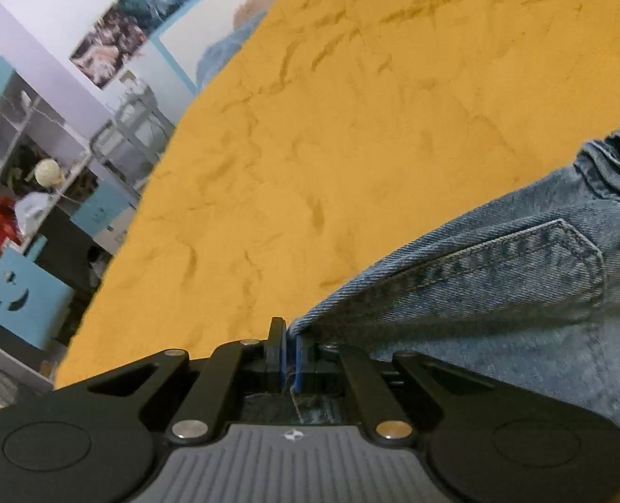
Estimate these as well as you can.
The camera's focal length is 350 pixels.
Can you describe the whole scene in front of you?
My black gripper is holding the edge of a piece of blue denim clothing that lies on a wrinkled yellow cover. The view is tilted, and behind the cover on the left there are cluttered shelves, some light blue panels and a pale wall with pictures on it.
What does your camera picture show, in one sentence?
It shows my gripper pinching a blue denim garment over a yellow cloth surface, with a cluttered room in the background.
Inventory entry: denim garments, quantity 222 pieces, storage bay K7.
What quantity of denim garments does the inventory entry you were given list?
The entry lists 222 pieces.
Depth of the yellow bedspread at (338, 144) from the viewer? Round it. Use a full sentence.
In this image, the depth of the yellow bedspread at (338, 144) is roughly 19 inches.
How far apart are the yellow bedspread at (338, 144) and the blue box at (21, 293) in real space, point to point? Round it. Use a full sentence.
The real-world distance between the yellow bedspread at (338, 144) and the blue box at (21, 293) is approximately 73 inches.
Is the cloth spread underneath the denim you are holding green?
No, the cloth under the denim is yellow.
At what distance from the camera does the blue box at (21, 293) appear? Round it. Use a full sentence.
The distance from the camera to the blue box at (21, 293) is 54 inches.
